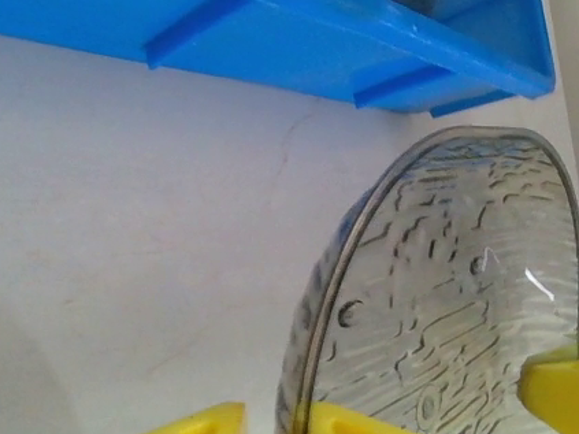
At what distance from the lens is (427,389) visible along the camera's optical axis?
5.61 inches

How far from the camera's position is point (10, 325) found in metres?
0.178

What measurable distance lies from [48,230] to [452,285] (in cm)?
14.1

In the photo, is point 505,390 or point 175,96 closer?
point 505,390

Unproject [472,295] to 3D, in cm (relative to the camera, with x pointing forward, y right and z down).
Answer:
(15.2, 5.1, 2.2)

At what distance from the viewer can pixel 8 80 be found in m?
0.192

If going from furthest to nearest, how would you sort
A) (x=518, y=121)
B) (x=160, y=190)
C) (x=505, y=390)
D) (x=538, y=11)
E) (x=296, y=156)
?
1. (x=518, y=121)
2. (x=538, y=11)
3. (x=296, y=156)
4. (x=160, y=190)
5. (x=505, y=390)

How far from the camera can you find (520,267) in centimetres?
16.4

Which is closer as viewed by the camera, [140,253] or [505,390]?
[505,390]

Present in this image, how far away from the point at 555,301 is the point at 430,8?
26.9cm

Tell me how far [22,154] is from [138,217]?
52mm

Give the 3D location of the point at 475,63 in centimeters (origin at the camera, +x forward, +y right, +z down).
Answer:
(26.5, 9.0, -7.4)

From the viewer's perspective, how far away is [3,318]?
0.580 feet

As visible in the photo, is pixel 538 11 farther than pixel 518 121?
No

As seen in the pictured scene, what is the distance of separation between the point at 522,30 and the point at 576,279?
23.6 cm

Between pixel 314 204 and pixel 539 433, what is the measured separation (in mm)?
167

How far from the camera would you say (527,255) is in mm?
164

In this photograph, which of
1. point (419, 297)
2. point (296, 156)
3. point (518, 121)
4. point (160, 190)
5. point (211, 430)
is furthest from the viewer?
point (518, 121)

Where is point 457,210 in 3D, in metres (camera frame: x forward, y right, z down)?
(0.139, 0.043, -0.002)

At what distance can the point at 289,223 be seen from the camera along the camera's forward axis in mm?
291

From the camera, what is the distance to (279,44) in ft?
0.760

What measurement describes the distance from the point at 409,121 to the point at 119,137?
247 millimetres

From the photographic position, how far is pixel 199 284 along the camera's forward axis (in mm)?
240
